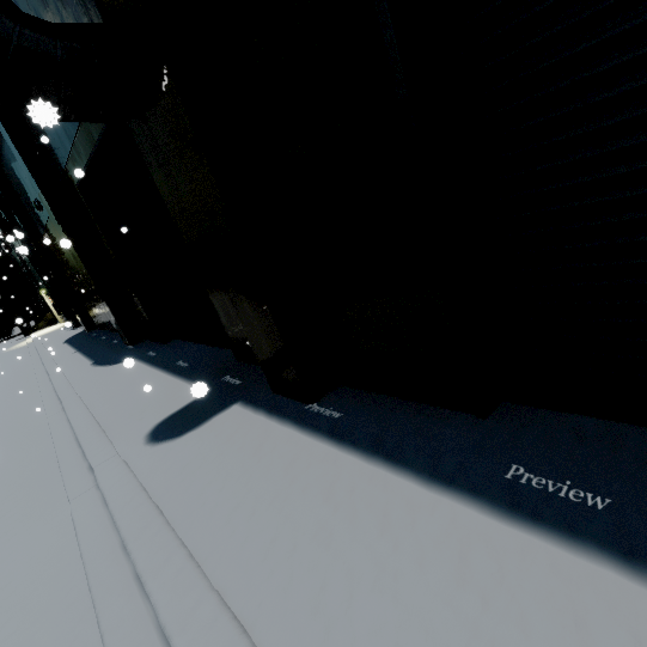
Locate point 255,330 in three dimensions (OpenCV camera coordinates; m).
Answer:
(-0.85, 0.10, 4.92)

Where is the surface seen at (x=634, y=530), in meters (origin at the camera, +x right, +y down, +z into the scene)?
(1.74, 1.16, 1.99)

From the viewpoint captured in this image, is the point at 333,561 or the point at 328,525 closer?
the point at 333,561

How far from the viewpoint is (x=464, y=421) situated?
11.1ft

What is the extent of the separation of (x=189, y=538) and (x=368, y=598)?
1.77 m

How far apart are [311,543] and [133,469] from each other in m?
3.05

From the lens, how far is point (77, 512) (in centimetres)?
468

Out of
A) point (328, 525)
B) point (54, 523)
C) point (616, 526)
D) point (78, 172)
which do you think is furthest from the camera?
point (54, 523)

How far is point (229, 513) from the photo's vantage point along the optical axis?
3365 mm

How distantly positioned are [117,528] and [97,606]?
704 mm

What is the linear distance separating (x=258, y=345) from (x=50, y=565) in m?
3.17

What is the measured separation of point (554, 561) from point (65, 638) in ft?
12.3

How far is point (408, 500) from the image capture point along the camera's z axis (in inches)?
109

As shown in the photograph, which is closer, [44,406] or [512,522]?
[512,522]

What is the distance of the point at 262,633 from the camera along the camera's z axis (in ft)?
7.35

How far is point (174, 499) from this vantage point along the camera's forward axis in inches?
153

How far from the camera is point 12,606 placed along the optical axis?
3654 millimetres

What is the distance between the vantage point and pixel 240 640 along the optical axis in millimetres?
2230

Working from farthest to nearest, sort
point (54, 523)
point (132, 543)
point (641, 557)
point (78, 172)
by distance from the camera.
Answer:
point (54, 523)
point (78, 172)
point (132, 543)
point (641, 557)

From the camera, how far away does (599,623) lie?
1673 mm

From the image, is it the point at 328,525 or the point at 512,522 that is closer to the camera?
the point at 512,522

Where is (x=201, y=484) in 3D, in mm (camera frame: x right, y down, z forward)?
(-1240, 1662, 3921)

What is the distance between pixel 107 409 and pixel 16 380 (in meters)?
11.6
